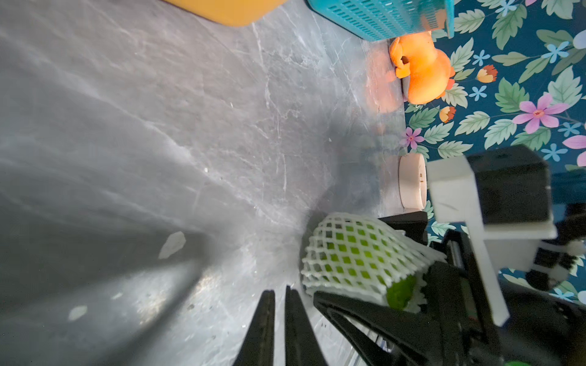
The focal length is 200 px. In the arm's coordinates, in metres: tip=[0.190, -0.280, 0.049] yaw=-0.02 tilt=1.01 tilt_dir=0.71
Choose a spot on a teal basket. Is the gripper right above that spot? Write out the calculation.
Teal basket: pixel (377, 19)
Going straight down, the gripper lands at: (232, 282)
Error right in the picture: about 0.151 m
Error up in the picture: about 0.243 m
Picture right, in the arm's axes = (cos(yaw), sin(yaw)) = (cos(-0.02), sin(-0.02)) = (1.000, -0.020)
Picture up, in the arm's axes = (-sin(yaw), cos(yaw)) = (0.020, 1.000)
Move = error right * picture right + error up * picture up = 0.151 * (1.000, -0.020) + 0.243 * (0.020, 1.000) = (0.156, 0.240) m
Target = tip + move = (0.190, -0.280) + (0.156, 0.240) = (0.346, -0.040) m
Distance to move = sqrt(0.156^2 + 0.240^2) = 0.286 m
Lined up (within 0.02 m)? 0.286 >= 0.02, so no
